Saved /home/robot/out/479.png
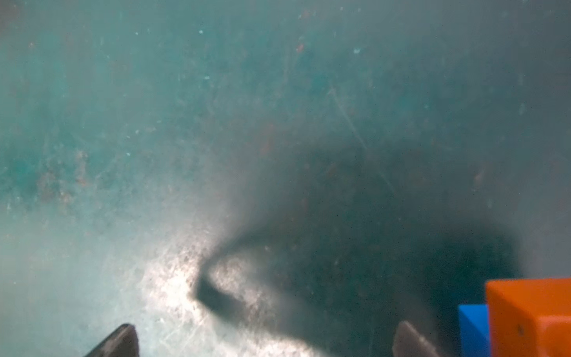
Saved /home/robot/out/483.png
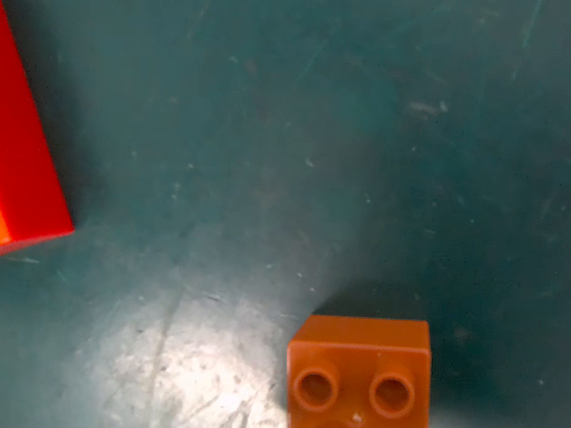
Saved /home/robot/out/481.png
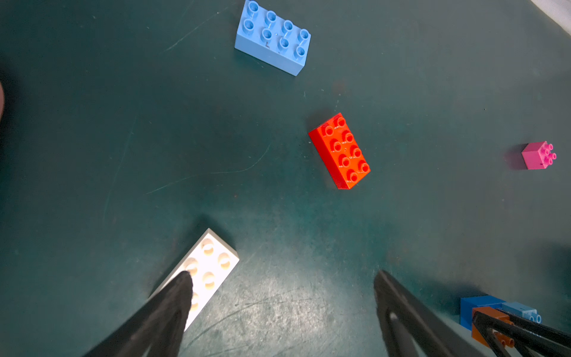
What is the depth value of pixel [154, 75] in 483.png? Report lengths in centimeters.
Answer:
About 12 cm from the camera.
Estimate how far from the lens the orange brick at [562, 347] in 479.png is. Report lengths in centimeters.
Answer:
Looks like 6 cm.
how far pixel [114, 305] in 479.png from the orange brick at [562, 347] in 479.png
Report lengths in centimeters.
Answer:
They're about 15 cm apart.
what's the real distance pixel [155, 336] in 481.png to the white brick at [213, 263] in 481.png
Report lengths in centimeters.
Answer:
The distance is about 8 cm.
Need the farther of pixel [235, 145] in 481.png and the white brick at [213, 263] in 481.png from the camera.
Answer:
I'd go with pixel [235, 145] in 481.png.
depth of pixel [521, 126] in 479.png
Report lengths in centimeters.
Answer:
About 10 cm.
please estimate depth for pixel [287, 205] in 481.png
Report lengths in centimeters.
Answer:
It's roughly 19 cm from the lens.
